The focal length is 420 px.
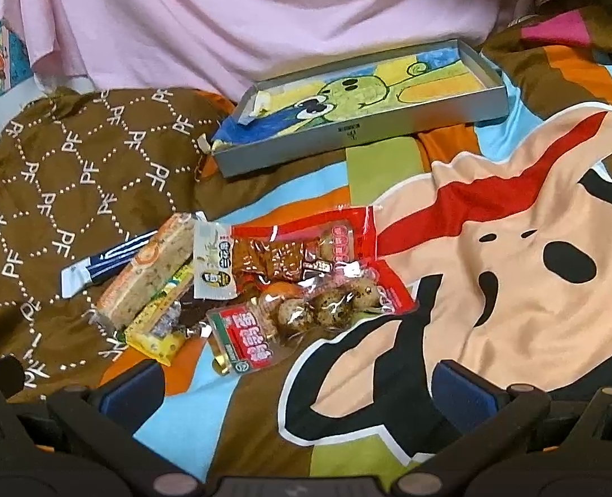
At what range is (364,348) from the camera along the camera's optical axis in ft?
0.89

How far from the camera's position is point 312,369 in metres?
0.26

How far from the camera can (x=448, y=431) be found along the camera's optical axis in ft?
0.68

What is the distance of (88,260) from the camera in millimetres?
413

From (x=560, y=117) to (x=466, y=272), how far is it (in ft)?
0.64

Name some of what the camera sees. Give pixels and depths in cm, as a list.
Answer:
- shallow grey tray [363,134]: 44.7 cm
- cartoon sheet [549,238]: 25.7 cm
- brown patterned quilt [31,187]: 47.9 cm
- red tofu packet [290,249]: 37.0 cm
- blue stick pack [110,263]: 40.5 cm
- yellow packet [159,327]: 33.7 cm

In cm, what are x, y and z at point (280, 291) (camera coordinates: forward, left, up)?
(33.5, 2.0, -3.4)

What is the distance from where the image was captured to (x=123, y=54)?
639 millimetres

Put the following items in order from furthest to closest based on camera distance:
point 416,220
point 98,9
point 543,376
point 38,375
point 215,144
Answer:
1. point 98,9
2. point 215,144
3. point 416,220
4. point 38,375
5. point 543,376

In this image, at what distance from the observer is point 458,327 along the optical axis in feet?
0.83

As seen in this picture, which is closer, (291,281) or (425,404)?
(425,404)

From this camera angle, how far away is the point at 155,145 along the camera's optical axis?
1.635 feet

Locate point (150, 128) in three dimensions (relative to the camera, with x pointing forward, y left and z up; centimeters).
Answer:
(51.3, 20.6, 16.1)

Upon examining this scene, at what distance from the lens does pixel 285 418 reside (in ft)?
0.78

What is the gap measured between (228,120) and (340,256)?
30.0 centimetres

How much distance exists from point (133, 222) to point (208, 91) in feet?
1.01

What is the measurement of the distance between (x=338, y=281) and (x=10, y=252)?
39.1cm

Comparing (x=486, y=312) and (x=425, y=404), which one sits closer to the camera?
(x=425, y=404)
